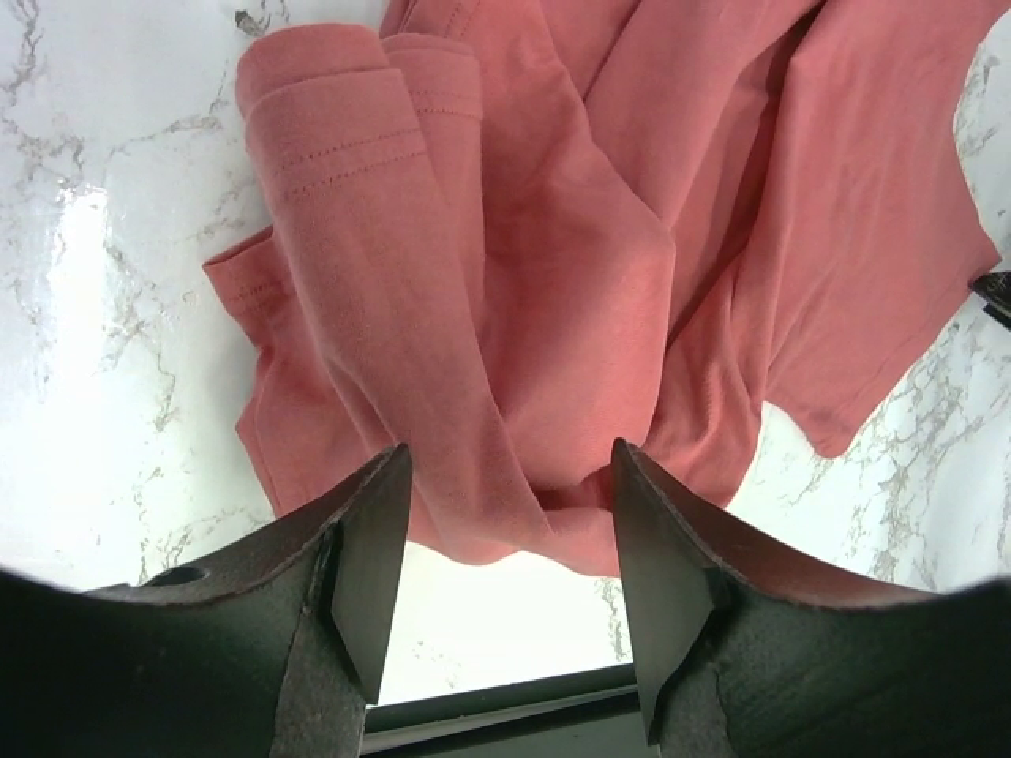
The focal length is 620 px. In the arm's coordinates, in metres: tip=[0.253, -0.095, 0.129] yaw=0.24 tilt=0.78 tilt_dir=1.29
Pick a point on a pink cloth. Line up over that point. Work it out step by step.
Pink cloth: at (574, 225)
Spot straight below the gripper: (460, 424)
Offset right in the picture: about 0.058 m
Offset up in the picture: about 0.057 m
Picture right, in the arm's axes = (cos(yaw), sin(yaw)) = (cos(0.24), sin(0.24)) = (0.971, 0.238)
Picture up, in the arm's axes = (-sin(yaw), cos(yaw)) = (-0.238, 0.971)
Move = offset right * picture right + offset up * picture up = 0.058 * (0.971, 0.238) + 0.057 * (-0.238, 0.971) = (0.043, 0.069) m
Target = tip + move = (0.253, -0.095) + (0.043, 0.069) = (0.296, -0.026) m
Distance to move = sqrt(0.043^2 + 0.069^2) = 0.081 m
Lined up before the move (within 0.02 m)? 0.081 >= 0.02, so no
